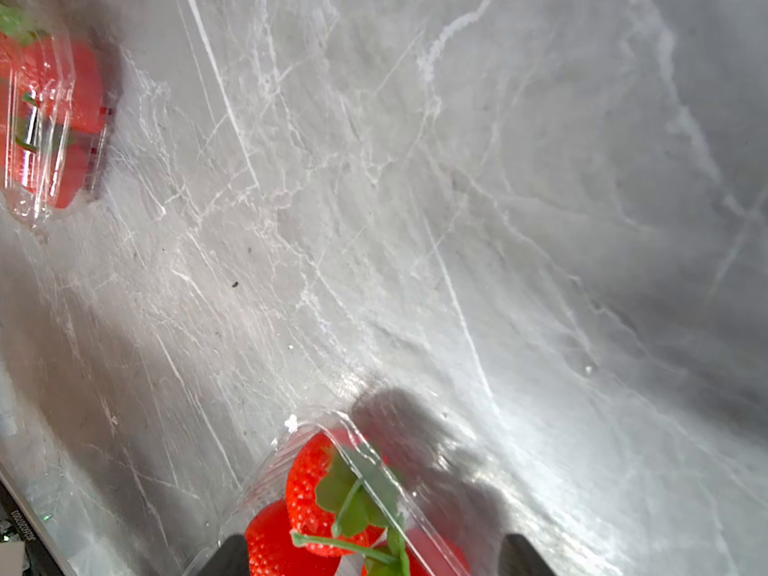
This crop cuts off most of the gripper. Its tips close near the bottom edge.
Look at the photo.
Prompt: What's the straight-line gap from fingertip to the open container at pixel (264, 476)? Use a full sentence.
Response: Measured from the fingertips, the open container at pixel (264, 476) is 133mm away.

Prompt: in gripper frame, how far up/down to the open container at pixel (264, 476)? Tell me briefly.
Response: Go 75mm down.

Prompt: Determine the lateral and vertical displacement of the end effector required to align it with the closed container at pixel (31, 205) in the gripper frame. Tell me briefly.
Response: Move the gripper 182mm left and 33mm up.

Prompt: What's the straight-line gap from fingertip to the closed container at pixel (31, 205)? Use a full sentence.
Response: Measured from the fingertips, the closed container at pixel (31, 205) is 245mm away.

